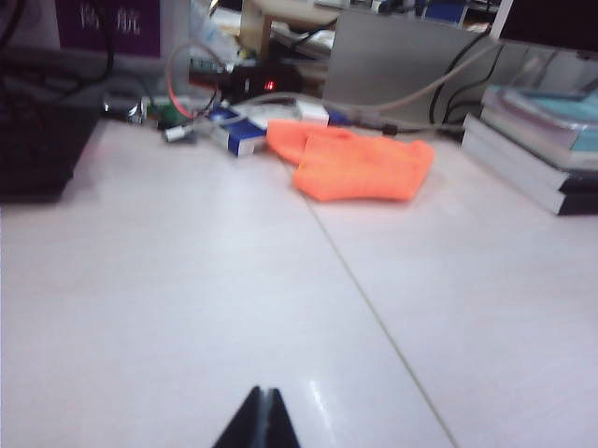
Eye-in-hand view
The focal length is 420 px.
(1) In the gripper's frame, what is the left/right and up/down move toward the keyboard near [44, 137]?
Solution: left by 0.229 metres and down by 0.037 metres
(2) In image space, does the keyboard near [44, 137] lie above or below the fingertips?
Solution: above
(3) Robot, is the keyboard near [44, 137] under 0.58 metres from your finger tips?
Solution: yep
